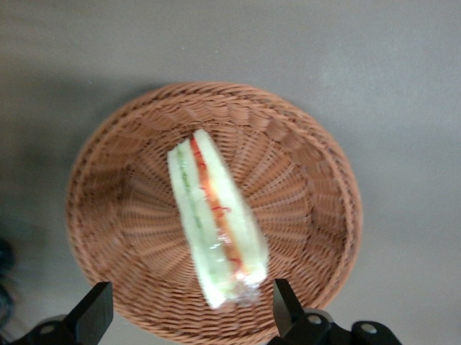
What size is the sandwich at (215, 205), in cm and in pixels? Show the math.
Actual size ≈ 15.2 cm
Edge pixels: (195, 132), (244, 304)
Size in the image = √((244 − 195)² + (304 − 132)²) = 179 px
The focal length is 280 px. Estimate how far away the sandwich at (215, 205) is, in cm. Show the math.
Depth = focal length × actual size / size in the image = 280 × 15.2 / 179 = 23.8 cm
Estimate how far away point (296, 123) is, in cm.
24.0
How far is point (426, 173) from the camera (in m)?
0.309
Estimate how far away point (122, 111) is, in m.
0.240
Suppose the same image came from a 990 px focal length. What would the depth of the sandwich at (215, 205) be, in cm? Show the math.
Depth = focal length × actual size / size in the image = 990 × 15.2 / 179 = 84.1 cm
